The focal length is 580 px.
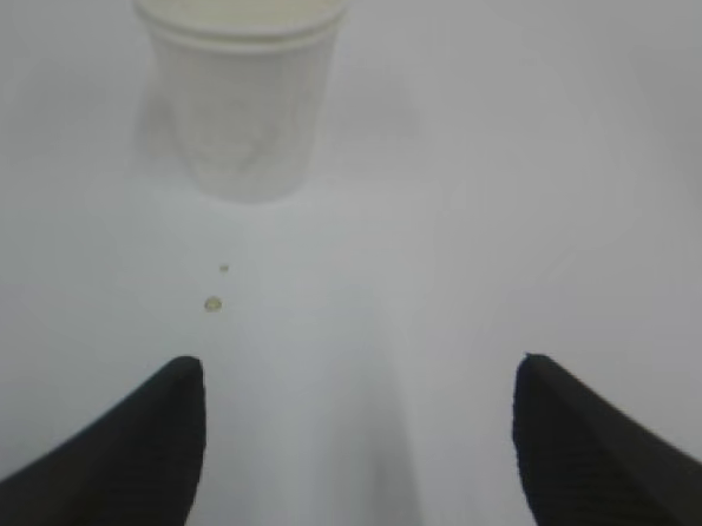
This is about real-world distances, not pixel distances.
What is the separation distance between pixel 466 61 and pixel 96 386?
0.871 feet

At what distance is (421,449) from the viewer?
0.609 feet

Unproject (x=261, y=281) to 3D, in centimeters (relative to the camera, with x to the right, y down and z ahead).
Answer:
(-3.4, 0.7, 22.2)

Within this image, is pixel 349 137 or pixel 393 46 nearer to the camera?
pixel 349 137

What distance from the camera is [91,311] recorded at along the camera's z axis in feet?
0.674

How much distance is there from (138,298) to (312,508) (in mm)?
96

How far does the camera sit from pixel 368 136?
286 millimetres

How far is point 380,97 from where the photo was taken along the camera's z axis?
30.9cm

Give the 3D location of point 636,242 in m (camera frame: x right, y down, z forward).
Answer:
(0.125, -0.009, 0.256)

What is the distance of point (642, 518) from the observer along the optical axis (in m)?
0.074

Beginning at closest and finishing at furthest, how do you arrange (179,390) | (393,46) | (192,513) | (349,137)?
(179,390) → (192,513) → (349,137) → (393,46)

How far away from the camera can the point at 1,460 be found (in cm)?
17.0

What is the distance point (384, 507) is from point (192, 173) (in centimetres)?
15.7

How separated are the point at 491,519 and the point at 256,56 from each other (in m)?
0.160

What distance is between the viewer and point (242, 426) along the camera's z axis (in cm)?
18.4

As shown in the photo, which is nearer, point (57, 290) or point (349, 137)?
point (57, 290)

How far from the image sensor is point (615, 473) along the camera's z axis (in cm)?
8.1

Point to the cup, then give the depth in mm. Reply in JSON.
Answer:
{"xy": [242, 94], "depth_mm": 200}
